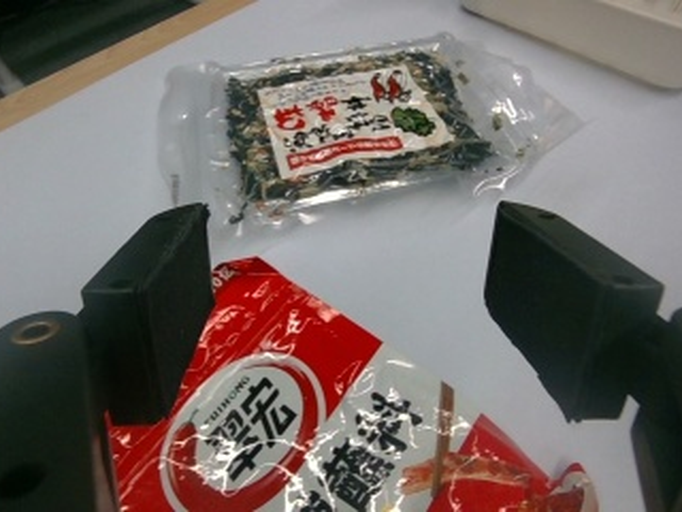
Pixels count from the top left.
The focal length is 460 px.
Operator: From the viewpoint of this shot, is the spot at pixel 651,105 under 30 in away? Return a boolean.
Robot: true
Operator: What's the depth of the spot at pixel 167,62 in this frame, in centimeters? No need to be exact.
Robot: 40 cm
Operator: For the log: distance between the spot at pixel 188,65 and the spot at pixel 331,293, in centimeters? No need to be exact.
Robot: 25 cm
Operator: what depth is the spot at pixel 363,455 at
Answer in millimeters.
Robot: 210 mm
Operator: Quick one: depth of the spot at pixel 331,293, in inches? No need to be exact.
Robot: 10 in
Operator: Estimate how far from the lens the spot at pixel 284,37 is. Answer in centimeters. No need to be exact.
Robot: 42 cm
